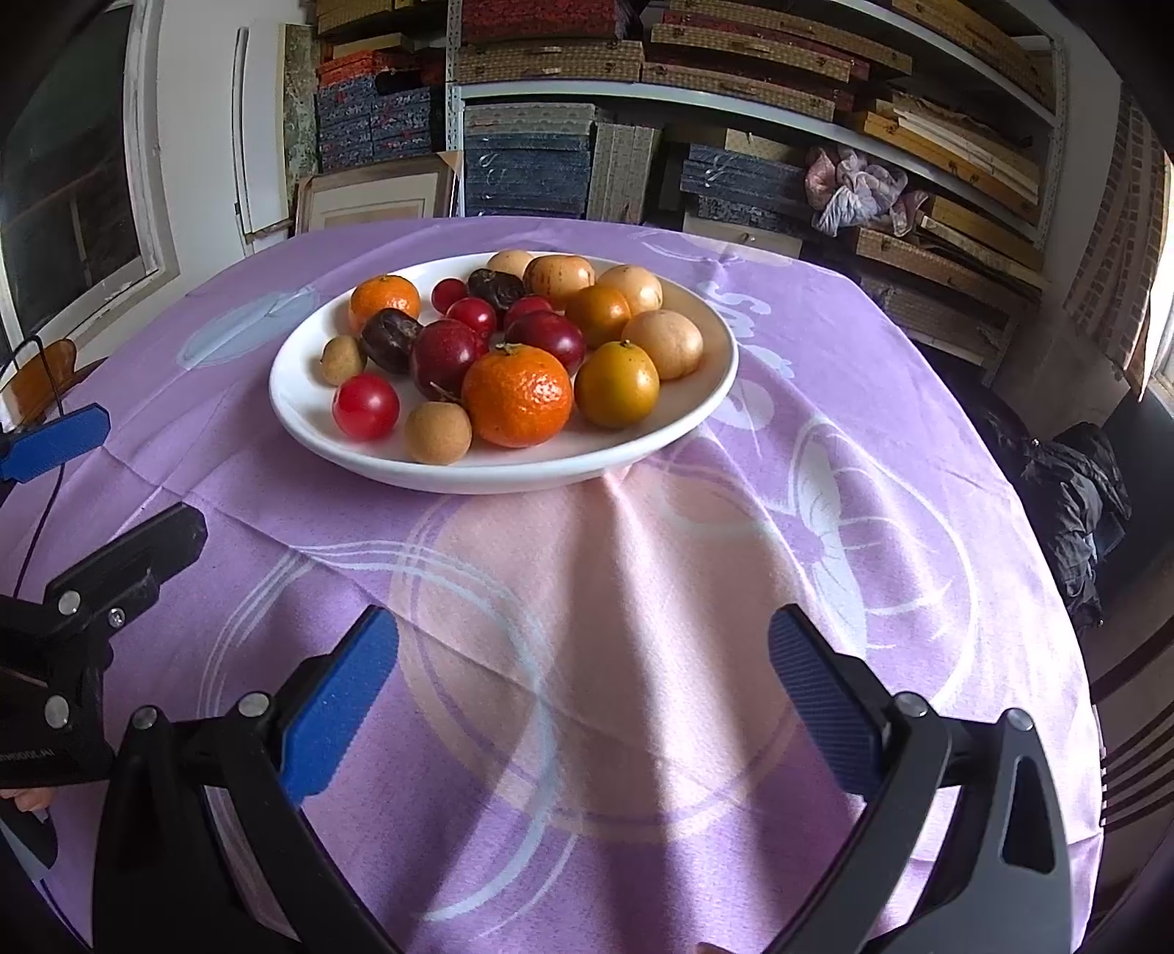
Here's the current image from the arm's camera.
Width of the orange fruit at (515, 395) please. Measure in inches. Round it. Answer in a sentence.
From the image, the width of the orange fruit at (515, 395) is estimated at 2 inches.
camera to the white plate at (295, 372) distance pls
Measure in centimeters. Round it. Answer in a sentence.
In camera coordinates, the white plate at (295, 372) has a depth of 21 centimeters.
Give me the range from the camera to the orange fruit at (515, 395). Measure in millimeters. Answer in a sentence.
The orange fruit at (515, 395) has a depth from the camera of 177 millimeters.
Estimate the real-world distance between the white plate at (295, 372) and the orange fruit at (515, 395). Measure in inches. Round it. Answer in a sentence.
Going straight from the white plate at (295, 372) to the orange fruit at (515, 395) covers 5 inches.
